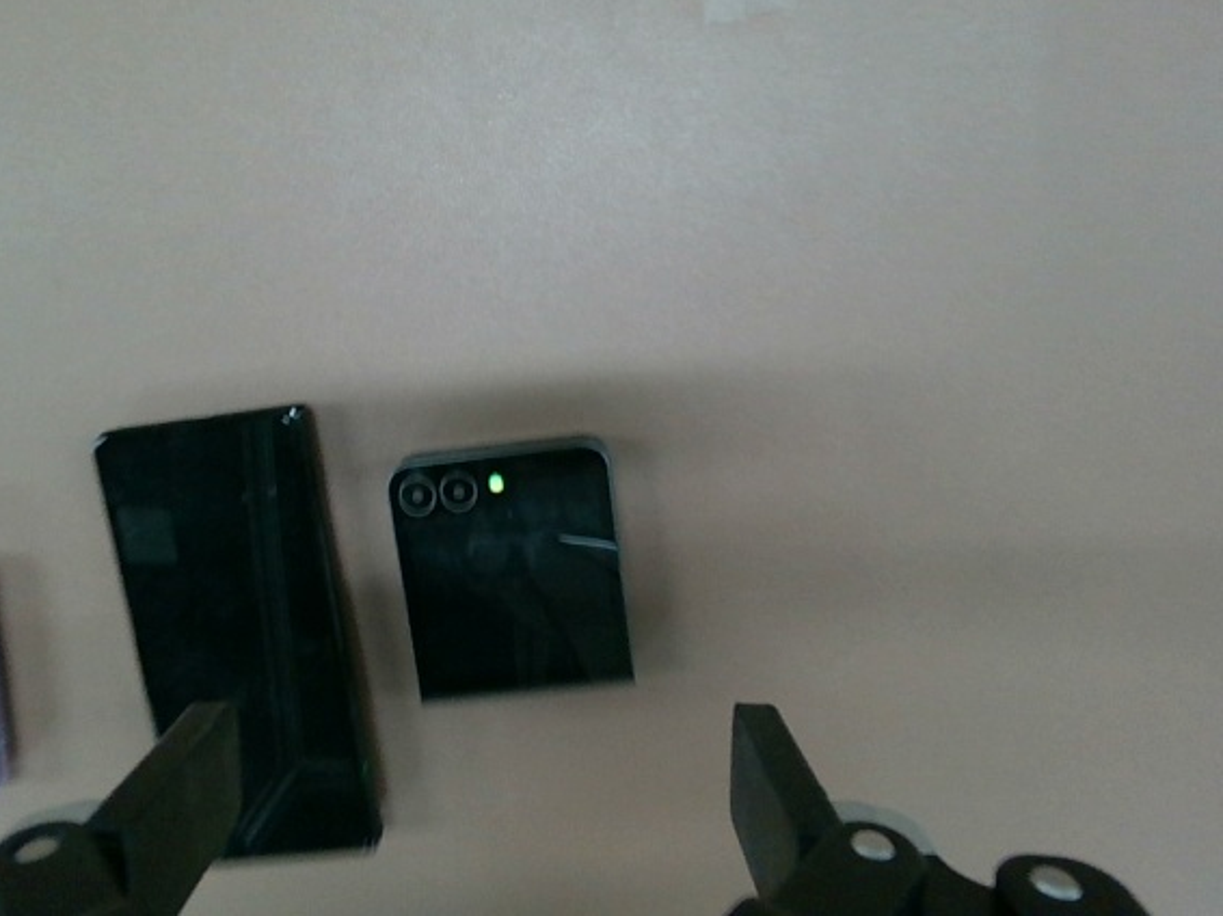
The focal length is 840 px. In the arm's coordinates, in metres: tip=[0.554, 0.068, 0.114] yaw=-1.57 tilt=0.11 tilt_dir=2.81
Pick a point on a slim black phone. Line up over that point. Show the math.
Slim black phone: pixel (504, 528)
Spot straight below the gripper: (518, 535)
Error right in the image ≈ -0.005 m
Error up in the image ≈ 0.002 m
Image right, in the arm's axes = (cos(yaw), sin(yaw)) = (cos(-1.57), sin(-1.57)) = (0.001, -1.000)
Image up, in the arm's axes = (-sin(yaw), cos(yaw)) = (1.000, 0.001)
Move = error right × image right + error up × image up = -0.005 × (0.001, -1.000) + 0.002 × (1.000, 0.001) = (0.002, 0.005) m
New position = tip + move = (0.554, 0.068) + (0.002, 0.005) = (0.556, 0.073) m
Distance to move = √(0.002² + 0.005²) = 0.005 m
Lined up before moving (within 0.02 m)? 0.005 < 0.02, so yes
